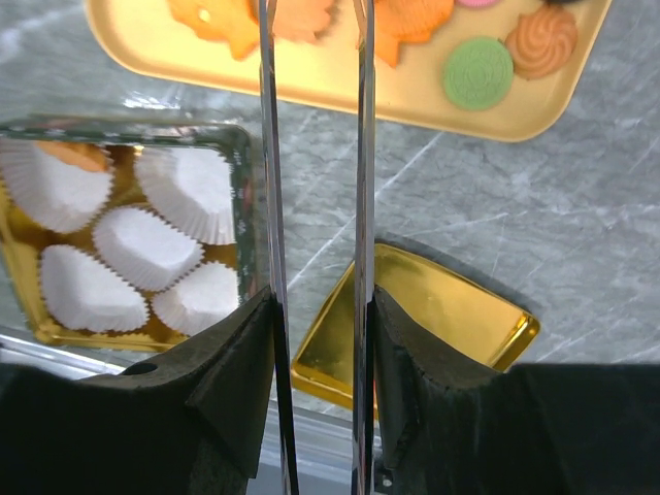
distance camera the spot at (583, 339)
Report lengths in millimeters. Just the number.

369

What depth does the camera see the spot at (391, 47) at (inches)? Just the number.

9.8

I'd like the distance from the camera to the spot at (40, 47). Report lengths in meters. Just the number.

0.268

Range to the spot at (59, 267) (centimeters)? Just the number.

32.9

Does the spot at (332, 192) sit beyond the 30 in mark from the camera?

No.

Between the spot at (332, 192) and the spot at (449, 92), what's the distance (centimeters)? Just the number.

10.7

